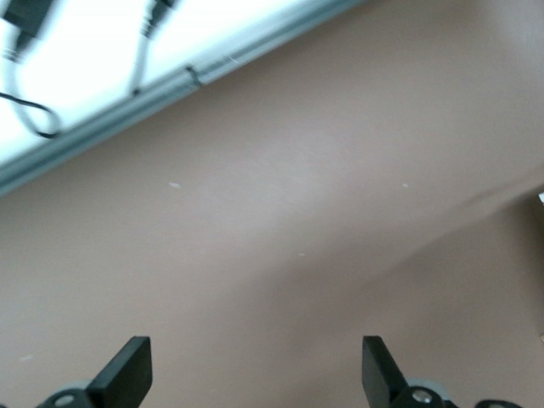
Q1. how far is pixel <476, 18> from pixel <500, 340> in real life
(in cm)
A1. Roughly 41.4 centimeters

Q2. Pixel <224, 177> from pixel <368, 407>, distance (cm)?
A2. Roughly 35.6 centimeters

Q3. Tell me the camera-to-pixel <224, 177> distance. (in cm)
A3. Roughly 46.7 centimeters

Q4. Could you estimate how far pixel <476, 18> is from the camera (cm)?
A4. Roughly 44.6 centimeters

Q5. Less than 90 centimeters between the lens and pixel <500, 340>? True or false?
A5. True

